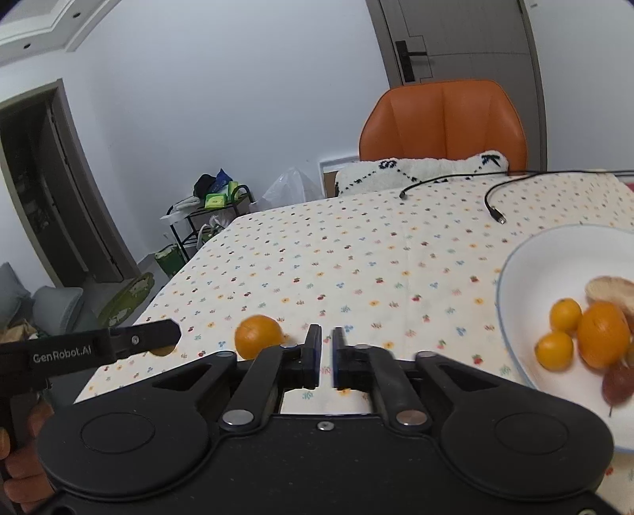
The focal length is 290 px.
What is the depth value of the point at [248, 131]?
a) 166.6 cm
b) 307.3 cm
a

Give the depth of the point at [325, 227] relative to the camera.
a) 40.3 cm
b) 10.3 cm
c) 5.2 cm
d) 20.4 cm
a

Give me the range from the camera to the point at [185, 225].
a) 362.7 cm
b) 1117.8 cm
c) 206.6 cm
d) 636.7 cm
c

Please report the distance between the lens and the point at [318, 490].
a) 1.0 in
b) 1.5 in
b

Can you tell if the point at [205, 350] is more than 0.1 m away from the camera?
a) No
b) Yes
b

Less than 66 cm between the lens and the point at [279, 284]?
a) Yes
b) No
a

